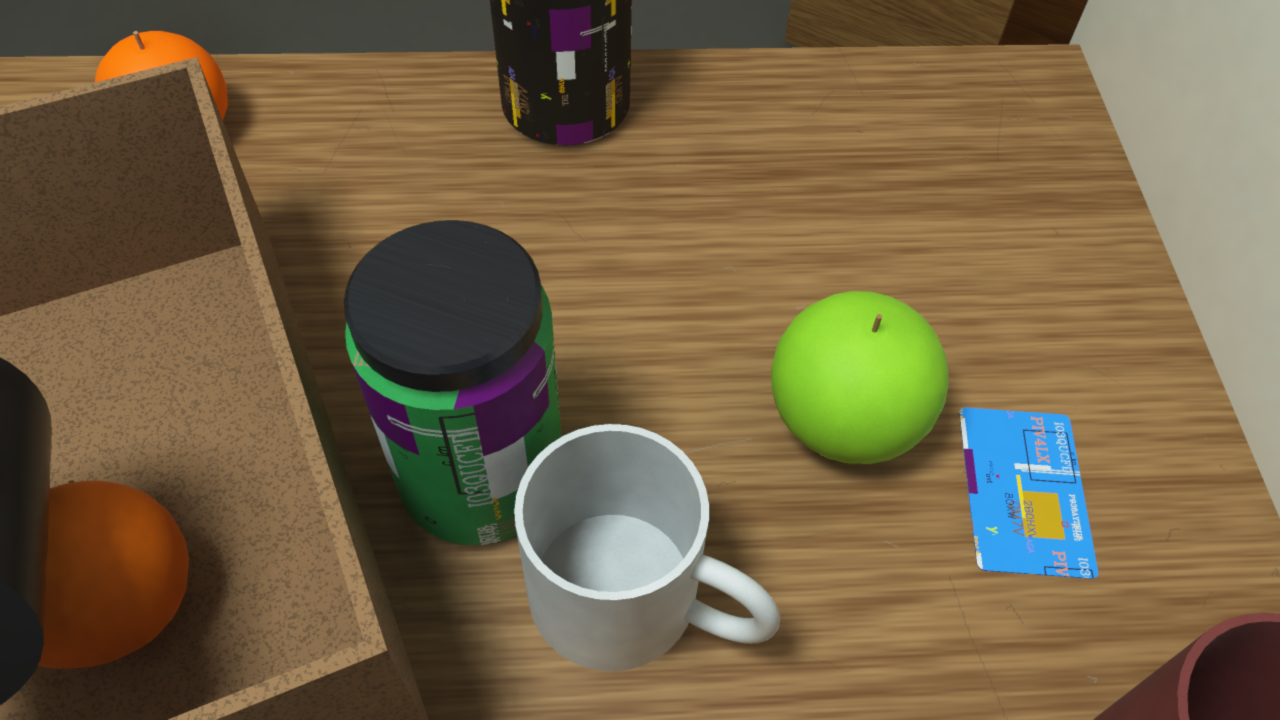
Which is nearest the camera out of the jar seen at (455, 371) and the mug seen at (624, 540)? the jar
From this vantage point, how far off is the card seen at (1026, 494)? 49.9 centimeters
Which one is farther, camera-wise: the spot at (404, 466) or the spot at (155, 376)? the spot at (155, 376)
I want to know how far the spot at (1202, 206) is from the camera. 55.2 centimeters
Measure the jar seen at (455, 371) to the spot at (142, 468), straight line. 21.6 centimeters
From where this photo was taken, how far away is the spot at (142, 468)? 49.4 centimeters
